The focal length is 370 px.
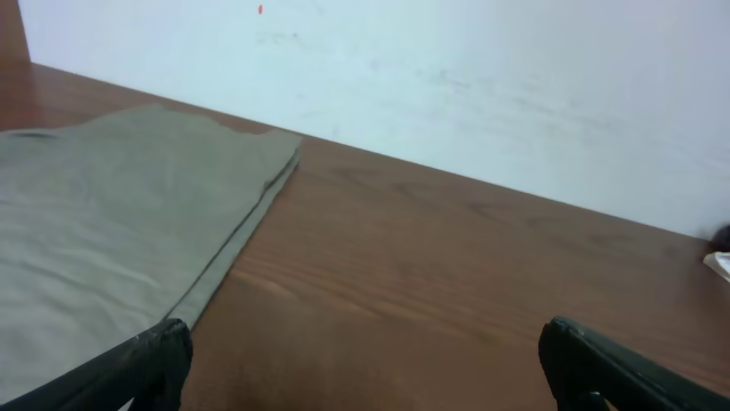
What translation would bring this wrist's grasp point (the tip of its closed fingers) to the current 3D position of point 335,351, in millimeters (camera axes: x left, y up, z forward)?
(24, -77, 187)

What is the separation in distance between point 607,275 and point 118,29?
77.2 cm

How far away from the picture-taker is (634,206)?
0.638 m

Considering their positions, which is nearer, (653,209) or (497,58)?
(497,58)

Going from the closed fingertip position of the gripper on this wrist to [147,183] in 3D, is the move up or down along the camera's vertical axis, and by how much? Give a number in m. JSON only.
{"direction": "up", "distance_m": 0.057}

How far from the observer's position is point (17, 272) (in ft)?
0.840

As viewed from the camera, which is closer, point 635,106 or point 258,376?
point 258,376

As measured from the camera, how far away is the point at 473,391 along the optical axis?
0.282m

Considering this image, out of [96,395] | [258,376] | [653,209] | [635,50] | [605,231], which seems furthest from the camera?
[653,209]

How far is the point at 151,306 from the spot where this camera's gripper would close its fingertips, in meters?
0.231

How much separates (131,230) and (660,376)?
0.359m

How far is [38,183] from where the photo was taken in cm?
33.5

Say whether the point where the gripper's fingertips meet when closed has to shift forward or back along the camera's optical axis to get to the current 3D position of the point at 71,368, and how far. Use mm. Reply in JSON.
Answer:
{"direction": "forward", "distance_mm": 120}

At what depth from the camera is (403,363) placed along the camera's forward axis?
0.287 m

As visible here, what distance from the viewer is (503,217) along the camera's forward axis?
21.16 inches

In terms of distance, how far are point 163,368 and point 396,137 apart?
54.7 cm

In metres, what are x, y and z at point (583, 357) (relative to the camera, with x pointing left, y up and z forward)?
(-0.046, -0.032, 0.078)

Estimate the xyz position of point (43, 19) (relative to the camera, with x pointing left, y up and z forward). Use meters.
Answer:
(0.483, 0.277, 0.547)

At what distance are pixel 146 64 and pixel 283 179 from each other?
1.065 feet

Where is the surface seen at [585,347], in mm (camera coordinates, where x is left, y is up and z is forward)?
(-46, -30, 78)

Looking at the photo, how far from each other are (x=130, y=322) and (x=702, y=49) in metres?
0.740

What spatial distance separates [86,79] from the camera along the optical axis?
0.575 metres

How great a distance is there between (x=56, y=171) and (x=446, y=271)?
0.402m

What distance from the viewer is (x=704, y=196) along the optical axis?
0.622m

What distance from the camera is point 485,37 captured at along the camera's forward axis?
0.519 meters

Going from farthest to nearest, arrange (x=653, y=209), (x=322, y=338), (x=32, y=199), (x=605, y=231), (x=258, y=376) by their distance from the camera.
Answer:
(x=653, y=209) → (x=605, y=231) → (x=32, y=199) → (x=322, y=338) → (x=258, y=376)

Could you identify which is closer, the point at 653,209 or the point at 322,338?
the point at 322,338
